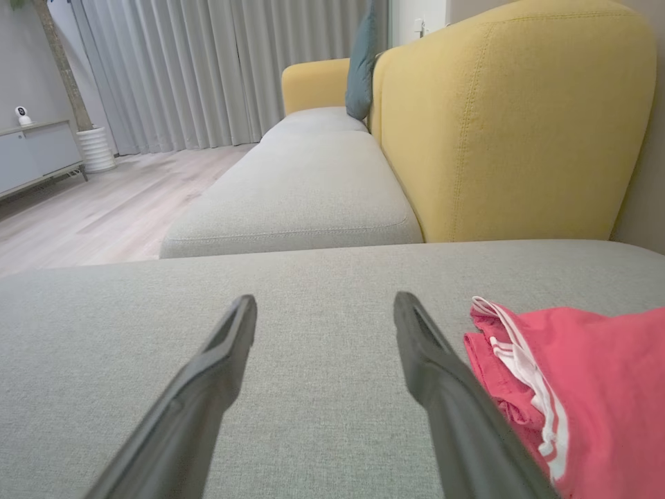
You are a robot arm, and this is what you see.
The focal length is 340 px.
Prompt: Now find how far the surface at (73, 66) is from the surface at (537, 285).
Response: Around 4265 mm.

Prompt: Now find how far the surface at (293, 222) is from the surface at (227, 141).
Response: Around 3466 mm.

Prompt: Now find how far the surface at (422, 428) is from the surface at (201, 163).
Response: Around 3183 mm.

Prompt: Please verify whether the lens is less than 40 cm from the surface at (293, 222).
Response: no

